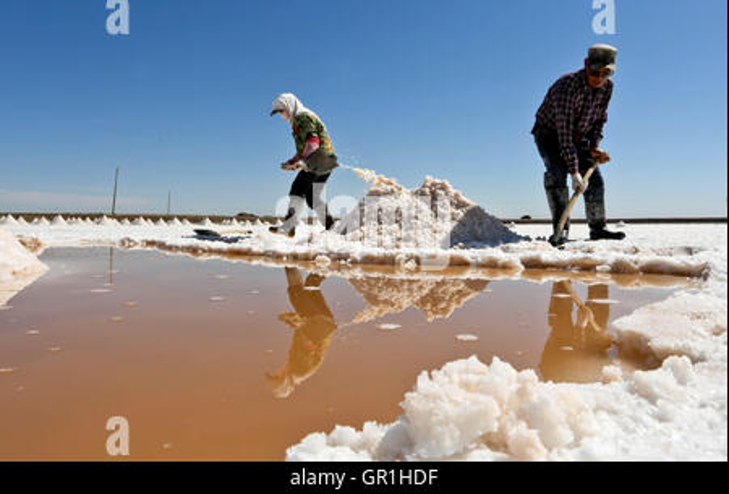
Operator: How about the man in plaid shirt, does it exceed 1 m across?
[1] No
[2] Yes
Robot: 1
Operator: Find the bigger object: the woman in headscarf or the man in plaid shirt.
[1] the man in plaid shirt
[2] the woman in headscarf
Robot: 1
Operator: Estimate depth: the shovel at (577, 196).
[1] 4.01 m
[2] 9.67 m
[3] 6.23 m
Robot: 1
